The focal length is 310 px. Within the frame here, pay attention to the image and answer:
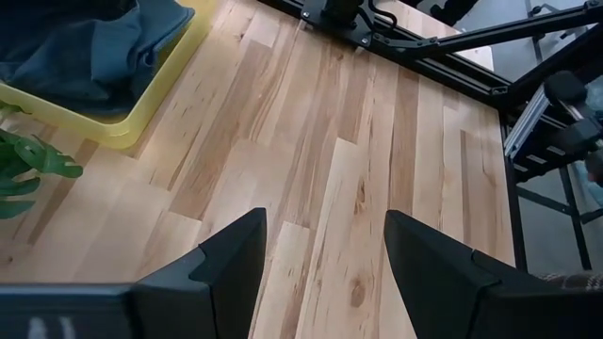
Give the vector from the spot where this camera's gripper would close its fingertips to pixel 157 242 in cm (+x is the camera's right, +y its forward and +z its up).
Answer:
(-16.3, 20.9, -5.4)

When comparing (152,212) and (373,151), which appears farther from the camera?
(373,151)

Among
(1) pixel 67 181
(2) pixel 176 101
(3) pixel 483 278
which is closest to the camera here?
(3) pixel 483 278

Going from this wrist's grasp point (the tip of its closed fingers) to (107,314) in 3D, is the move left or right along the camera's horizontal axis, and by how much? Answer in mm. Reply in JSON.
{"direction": "left", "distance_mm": 33}

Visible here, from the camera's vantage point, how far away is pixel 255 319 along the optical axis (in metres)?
0.320

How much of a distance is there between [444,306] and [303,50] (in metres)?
0.494

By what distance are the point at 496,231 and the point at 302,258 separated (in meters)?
0.330

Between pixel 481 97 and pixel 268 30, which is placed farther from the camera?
pixel 481 97

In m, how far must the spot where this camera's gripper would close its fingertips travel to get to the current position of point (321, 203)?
0.292

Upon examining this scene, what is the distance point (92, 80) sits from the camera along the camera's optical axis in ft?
1.089

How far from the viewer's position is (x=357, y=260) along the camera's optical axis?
38.5 cm

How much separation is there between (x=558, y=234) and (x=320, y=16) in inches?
87.71

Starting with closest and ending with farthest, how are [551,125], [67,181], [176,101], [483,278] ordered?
[483,278] < [67,181] < [176,101] < [551,125]

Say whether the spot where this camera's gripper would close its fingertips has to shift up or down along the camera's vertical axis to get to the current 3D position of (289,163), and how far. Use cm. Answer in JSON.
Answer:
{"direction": "up", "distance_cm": 3.2}

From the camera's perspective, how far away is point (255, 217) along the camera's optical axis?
9.5cm

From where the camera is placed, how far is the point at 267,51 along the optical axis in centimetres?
47.7

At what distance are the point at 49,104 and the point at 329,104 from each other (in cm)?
34.1

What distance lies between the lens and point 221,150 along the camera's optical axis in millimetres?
384

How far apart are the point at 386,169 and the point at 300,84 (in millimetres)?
185

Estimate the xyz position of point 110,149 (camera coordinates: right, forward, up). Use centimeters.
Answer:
(-21.7, 34.0, 2.6)

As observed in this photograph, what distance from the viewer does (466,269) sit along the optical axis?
0.065 metres

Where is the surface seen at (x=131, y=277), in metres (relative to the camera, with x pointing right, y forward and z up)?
(-0.170, 0.298, -0.103)

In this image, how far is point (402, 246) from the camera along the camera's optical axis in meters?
0.092

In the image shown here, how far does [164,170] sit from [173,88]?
117mm

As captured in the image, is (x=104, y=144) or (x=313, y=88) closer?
(x=104, y=144)

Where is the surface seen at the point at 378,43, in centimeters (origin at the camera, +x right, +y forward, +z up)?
(13.4, 54.6, 23.2)

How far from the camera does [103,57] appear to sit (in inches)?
12.25
